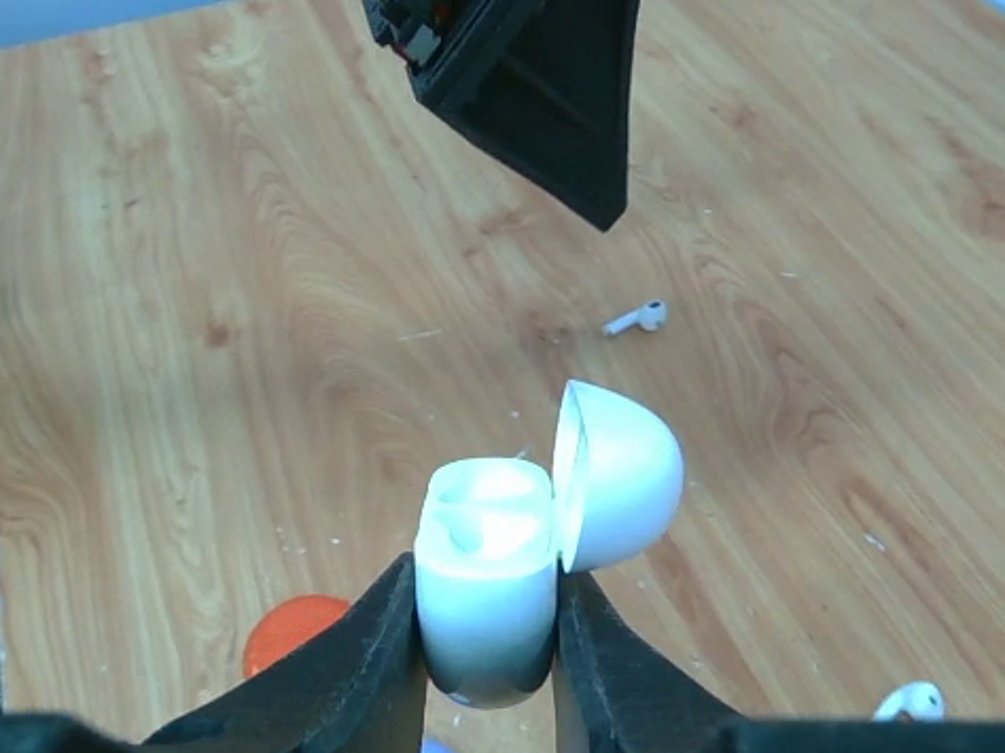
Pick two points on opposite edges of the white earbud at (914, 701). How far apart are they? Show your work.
Physical span: about 2.1 cm
Edges: (885, 701), (942, 701)
Apparent span = 942 - 885 = 57 px
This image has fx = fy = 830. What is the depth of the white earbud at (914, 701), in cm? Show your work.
Depth = focal length * physical span / apparent span = 830 * 2.1 / 57 = 30.6 cm
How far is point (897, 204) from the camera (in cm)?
47.9
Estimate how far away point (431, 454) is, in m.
0.381
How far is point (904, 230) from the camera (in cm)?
46.5
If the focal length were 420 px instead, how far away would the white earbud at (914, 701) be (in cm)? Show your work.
Depth = focal length * physical span / apparent span = 420 * 2.1 / 57 = 15.5 cm
